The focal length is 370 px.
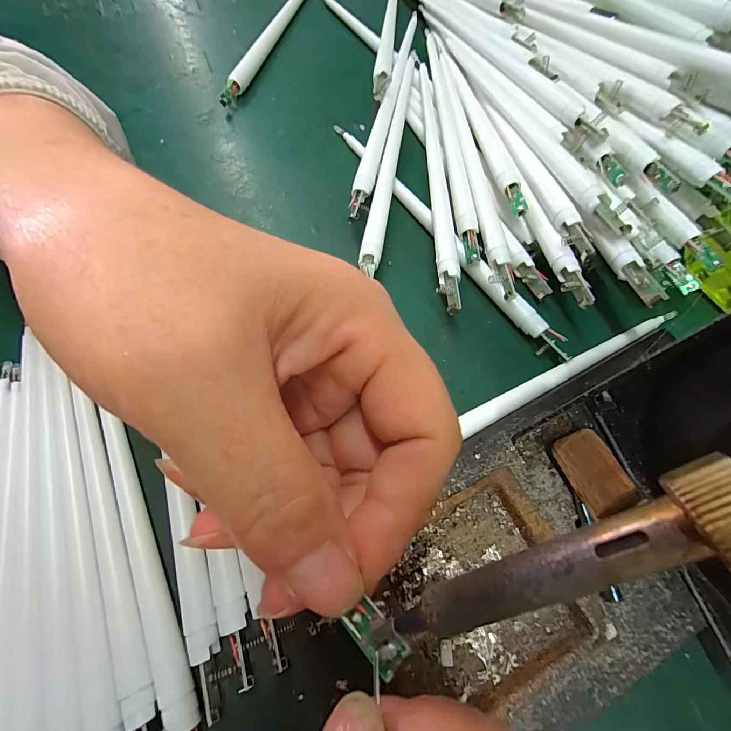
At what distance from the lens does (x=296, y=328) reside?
0.267 ft

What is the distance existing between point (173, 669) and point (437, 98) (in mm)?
339

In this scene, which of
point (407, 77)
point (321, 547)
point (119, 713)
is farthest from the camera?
point (407, 77)

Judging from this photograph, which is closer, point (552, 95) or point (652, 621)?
point (652, 621)

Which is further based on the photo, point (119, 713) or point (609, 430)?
point (609, 430)

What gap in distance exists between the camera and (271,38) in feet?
0.920

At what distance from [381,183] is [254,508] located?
0.210 m

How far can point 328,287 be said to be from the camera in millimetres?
82

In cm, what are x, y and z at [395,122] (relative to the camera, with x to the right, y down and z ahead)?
(2.0, -15.7, 23.7)

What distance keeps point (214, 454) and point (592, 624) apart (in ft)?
0.510

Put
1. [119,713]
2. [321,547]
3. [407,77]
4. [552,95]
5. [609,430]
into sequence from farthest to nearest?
[407,77]
[552,95]
[609,430]
[119,713]
[321,547]

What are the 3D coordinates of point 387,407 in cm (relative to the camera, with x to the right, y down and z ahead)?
(0.5, 1.0, 8.6)

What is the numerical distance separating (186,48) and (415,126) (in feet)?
0.637

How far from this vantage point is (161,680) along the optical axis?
12.9cm

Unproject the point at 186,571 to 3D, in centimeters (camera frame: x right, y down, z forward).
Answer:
(-6.9, 7.9, 14.0)

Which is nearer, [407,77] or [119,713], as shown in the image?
[119,713]

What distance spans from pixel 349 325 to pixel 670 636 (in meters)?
0.169

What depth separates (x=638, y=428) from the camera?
15.0cm

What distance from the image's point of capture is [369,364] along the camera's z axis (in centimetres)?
8.6

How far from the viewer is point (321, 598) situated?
0.073 meters

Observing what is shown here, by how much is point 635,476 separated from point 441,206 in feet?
0.557

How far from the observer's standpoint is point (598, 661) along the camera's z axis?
0.133 meters

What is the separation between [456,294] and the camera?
0.606ft
